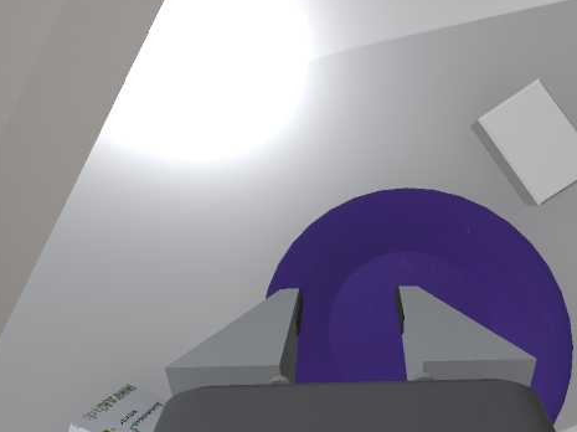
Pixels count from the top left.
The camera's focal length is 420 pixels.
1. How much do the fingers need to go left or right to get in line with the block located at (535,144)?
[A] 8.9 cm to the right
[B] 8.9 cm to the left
[A]
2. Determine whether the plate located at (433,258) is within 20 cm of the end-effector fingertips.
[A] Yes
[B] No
[A]
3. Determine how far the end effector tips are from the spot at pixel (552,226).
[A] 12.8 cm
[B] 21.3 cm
[A]
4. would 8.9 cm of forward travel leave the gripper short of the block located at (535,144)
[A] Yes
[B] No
[B]
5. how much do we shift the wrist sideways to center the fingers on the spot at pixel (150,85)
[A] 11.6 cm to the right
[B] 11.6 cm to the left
[B]
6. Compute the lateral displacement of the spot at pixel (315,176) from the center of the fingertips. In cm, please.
1.7 cm to the left
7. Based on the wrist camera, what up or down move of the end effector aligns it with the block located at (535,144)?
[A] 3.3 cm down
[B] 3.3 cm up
[B]
